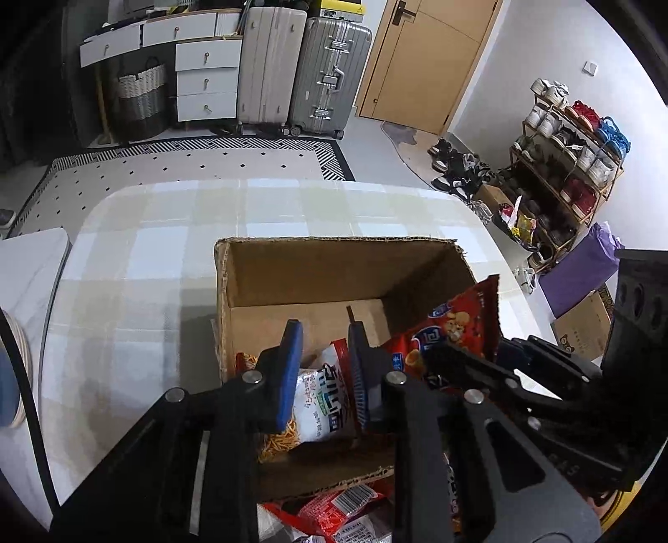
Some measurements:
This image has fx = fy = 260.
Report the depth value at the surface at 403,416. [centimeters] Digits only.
6.0
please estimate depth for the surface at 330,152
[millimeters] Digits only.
1338
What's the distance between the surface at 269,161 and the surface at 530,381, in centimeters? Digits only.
126.4
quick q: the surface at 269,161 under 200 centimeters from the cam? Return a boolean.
true
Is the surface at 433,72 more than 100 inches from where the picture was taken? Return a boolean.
false
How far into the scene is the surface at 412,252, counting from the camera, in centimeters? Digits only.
21.5
